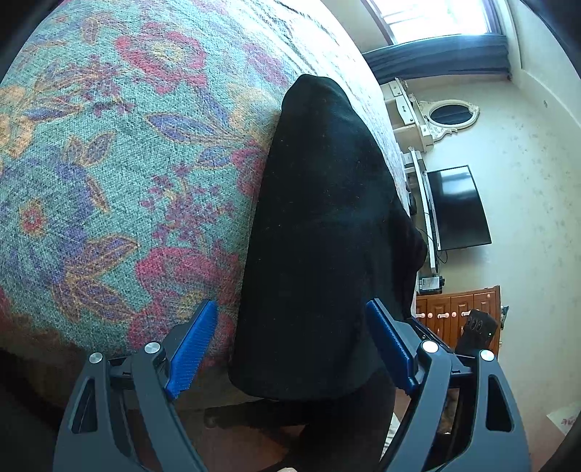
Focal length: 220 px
How far away from the viewer does the surface at (411, 112) sit? -> Roughly 1.93 m.
checking depth order, the surface at (460, 296) or the surface at (439, 224) nearer the camera? -> Should be the surface at (460, 296).
How far does the surface at (324, 59) lie from the point of view of this shot? -> Estimated at 0.35 m.
Tell me the distance from the camera to the surface at (470, 271). -> I'd estimate 1.54 m.
